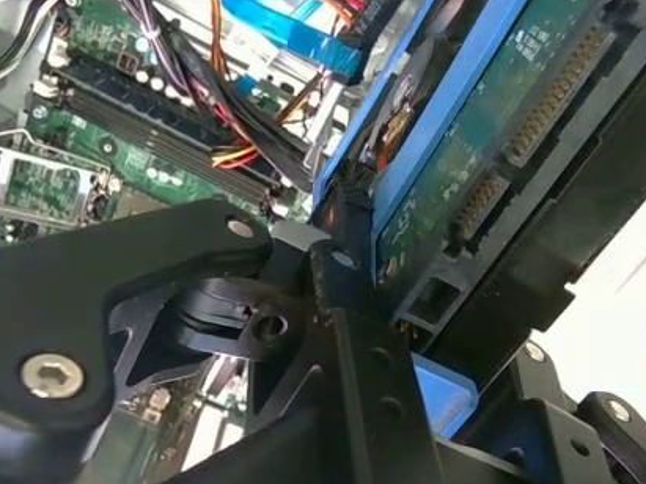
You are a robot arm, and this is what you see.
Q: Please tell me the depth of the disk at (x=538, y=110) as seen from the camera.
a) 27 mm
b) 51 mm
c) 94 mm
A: c
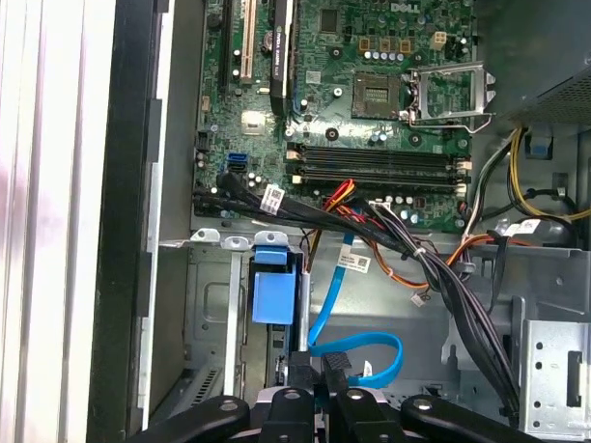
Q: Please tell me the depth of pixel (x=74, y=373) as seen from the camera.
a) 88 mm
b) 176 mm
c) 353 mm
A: c
